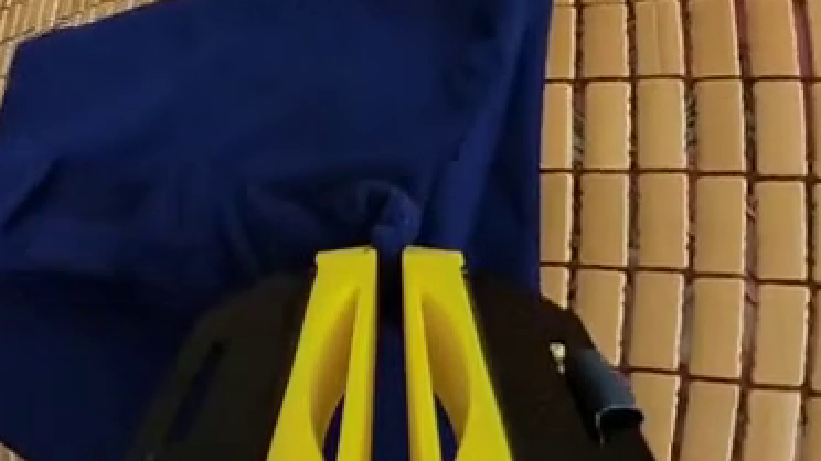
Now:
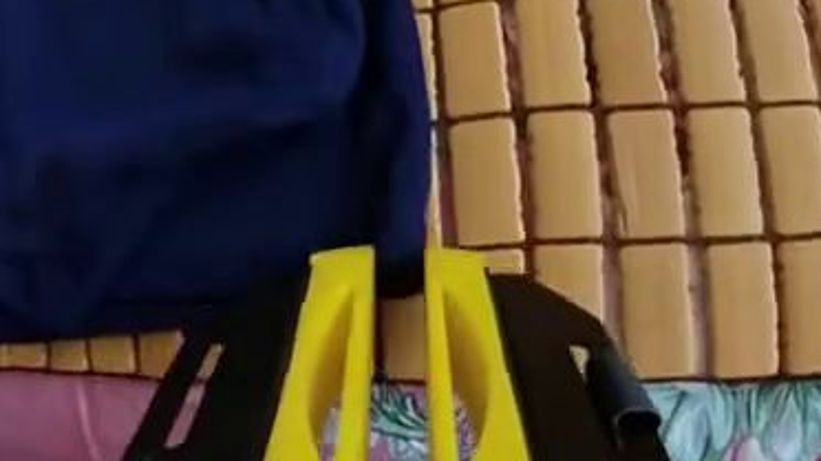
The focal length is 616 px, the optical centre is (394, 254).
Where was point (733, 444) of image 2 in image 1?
out of view
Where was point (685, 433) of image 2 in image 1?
out of view
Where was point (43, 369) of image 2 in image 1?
out of view
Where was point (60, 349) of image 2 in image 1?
out of view
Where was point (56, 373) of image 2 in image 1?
out of view
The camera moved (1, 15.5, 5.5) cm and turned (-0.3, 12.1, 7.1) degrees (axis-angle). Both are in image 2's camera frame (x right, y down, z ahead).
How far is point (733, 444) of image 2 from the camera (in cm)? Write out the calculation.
Same point in image 1: out of view, so can't triangulate
Depth ≈ 16.1 cm
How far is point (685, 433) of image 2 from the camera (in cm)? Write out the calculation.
Same point in image 1: out of view, so can't triangulate
Depth ≈ 16.4 cm
